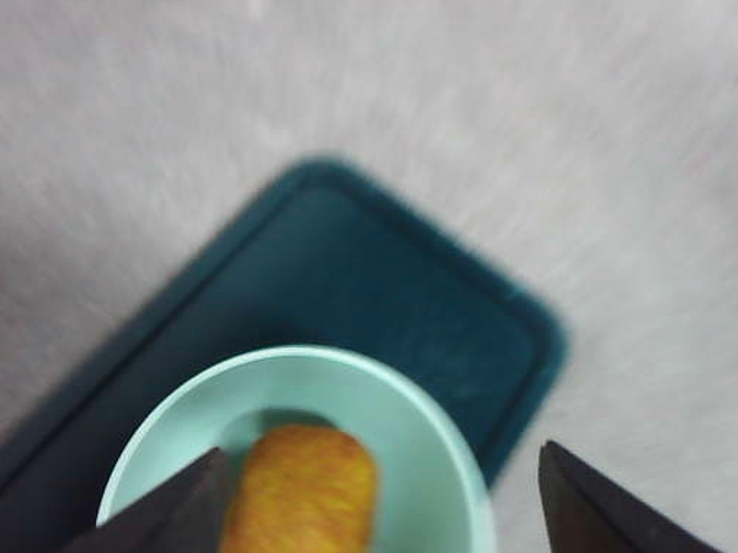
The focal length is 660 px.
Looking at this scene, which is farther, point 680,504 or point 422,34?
point 422,34

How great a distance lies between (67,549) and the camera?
87mm

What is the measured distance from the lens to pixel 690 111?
1.340 feet

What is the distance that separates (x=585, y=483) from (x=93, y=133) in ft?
0.99

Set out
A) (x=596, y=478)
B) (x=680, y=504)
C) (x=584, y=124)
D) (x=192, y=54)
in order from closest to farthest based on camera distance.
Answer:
(x=596, y=478) → (x=680, y=504) → (x=192, y=54) → (x=584, y=124)

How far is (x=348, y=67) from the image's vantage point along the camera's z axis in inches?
14.86

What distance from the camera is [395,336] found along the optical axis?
30.7 cm

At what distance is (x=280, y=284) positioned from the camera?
309 mm

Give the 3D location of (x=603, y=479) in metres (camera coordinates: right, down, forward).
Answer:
(0.037, 0.032, 0.103)

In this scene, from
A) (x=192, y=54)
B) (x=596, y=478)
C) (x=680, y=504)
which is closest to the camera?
(x=596, y=478)

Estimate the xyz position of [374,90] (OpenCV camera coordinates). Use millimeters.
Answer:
(3, -103, 374)

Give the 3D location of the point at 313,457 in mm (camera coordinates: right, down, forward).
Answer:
(-20, 65, 236)

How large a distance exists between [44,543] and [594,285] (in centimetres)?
27.3

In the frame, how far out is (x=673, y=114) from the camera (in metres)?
0.41

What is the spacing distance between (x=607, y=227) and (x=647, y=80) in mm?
117

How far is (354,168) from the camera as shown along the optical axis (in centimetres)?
34.2

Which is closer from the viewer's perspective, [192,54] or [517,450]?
[517,450]

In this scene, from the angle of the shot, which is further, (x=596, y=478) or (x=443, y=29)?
(x=443, y=29)

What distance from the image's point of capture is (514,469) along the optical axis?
29.1cm

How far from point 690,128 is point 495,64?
0.410 ft

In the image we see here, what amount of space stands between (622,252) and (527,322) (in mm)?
77

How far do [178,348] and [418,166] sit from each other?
0.16 metres

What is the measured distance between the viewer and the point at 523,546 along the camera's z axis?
277mm
